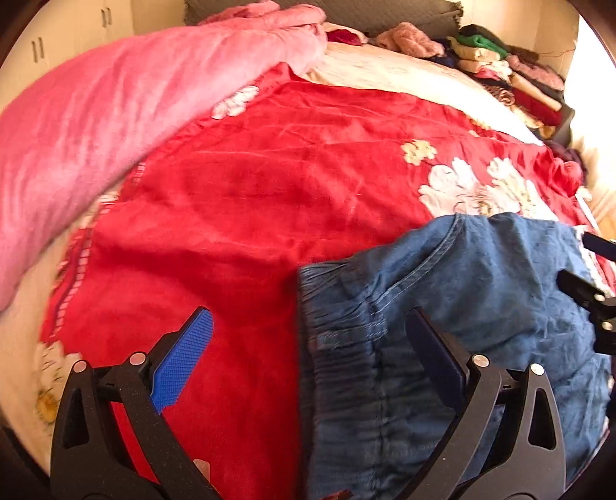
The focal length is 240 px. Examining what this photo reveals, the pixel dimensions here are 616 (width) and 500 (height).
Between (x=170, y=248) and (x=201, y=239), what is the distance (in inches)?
0.95

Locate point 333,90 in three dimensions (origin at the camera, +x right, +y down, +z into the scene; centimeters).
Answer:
(4.4, -25.7, 33.4)

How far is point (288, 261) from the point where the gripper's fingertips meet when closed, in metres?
0.034

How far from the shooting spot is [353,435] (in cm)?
8.7

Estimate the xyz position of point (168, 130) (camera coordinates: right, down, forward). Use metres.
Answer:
(-0.180, -0.148, 0.243)

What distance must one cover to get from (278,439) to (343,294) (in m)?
0.092

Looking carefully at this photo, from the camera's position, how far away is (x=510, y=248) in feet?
0.485

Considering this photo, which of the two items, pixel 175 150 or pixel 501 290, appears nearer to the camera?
pixel 501 290

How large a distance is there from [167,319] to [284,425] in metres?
0.101

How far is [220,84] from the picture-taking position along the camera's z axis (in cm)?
27.0

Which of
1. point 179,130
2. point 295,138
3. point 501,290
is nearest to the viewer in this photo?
point 501,290

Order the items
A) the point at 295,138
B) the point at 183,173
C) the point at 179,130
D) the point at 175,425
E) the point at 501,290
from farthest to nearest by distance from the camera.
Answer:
the point at 179,130
the point at 295,138
the point at 183,173
the point at 501,290
the point at 175,425

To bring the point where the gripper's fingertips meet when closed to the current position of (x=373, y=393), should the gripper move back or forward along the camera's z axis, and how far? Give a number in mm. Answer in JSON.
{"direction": "back", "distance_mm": 30}

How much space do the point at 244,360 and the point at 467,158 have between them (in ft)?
1.008

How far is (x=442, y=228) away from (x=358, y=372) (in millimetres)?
108

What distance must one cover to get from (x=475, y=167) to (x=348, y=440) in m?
0.300

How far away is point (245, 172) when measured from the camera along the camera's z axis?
178 mm

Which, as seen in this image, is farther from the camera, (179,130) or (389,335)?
(179,130)

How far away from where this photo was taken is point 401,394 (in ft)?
0.322

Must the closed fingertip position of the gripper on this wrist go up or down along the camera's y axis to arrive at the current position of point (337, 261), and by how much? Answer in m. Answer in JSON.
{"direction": "up", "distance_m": 0.025}

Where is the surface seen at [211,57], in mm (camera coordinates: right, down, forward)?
(-142, -277, 246)

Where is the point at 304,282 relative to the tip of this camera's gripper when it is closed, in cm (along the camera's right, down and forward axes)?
(-0.2, -1.4, 0.2)

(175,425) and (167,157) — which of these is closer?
(175,425)

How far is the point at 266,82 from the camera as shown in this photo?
329 millimetres

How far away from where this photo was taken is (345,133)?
0.805 feet

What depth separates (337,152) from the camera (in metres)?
0.189

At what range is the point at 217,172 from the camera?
0.180m
